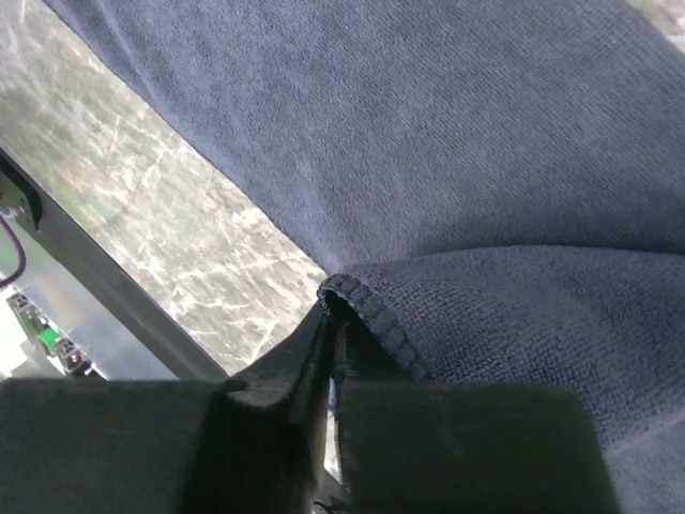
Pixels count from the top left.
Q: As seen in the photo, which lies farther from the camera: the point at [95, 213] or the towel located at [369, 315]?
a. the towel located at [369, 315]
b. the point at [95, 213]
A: b. the point at [95, 213]
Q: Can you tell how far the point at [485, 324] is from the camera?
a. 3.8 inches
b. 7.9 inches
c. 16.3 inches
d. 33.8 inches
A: a. 3.8 inches
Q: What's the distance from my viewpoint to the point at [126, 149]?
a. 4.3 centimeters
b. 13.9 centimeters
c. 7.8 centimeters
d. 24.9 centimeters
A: d. 24.9 centimeters
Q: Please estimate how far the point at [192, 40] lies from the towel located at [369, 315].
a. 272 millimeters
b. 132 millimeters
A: b. 132 millimeters
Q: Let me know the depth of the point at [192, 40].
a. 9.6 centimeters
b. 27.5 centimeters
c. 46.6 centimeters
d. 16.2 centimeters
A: d. 16.2 centimeters
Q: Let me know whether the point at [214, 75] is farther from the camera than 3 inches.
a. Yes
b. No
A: a. Yes
